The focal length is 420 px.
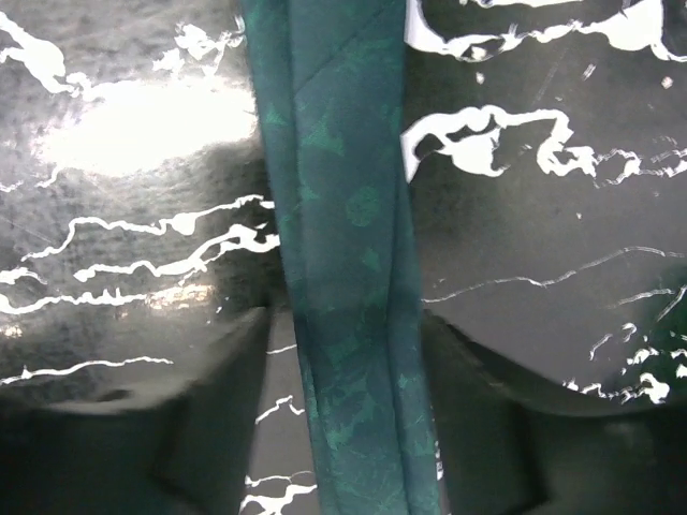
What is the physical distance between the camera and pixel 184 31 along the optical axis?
0.378ft

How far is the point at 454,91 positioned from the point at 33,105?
0.123 m

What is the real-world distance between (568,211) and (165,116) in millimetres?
139

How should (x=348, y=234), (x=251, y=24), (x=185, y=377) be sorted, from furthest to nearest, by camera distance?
1. (x=348, y=234)
2. (x=251, y=24)
3. (x=185, y=377)

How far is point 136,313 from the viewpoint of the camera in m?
0.145

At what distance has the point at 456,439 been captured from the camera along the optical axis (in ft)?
0.321

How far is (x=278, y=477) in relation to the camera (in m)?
0.184

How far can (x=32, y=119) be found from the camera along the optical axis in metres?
0.119

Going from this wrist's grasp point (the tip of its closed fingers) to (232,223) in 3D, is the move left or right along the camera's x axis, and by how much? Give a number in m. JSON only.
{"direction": "left", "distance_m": 0.036}

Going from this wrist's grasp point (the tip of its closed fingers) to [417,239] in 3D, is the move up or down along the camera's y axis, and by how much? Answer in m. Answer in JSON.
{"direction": "up", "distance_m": 0.027}

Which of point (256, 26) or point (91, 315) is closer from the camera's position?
point (256, 26)

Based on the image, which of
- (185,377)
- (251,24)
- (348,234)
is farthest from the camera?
(348,234)

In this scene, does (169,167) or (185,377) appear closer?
(185,377)

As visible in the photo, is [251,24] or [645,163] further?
[645,163]

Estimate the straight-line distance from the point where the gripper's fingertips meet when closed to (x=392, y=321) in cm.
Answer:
1.9

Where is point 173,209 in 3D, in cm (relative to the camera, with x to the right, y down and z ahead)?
(-5.6, -1.7, 13.3)

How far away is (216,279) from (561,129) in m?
0.127

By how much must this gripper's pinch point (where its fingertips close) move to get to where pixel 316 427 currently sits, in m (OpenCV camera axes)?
(-0.011, 0.046, 0.017)

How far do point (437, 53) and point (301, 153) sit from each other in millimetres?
51

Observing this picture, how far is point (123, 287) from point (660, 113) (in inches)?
7.56

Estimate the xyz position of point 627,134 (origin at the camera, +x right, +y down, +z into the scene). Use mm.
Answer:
(97, -44, 143)

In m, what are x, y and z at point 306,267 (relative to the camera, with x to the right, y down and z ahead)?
(-0.014, 0.002, 0.138)

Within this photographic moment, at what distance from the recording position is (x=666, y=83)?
0.138m

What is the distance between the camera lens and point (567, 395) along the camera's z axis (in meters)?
0.075

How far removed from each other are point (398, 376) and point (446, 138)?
8.9cm

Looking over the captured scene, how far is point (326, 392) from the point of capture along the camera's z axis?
15.4cm

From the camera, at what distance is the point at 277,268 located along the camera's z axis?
0.146 meters
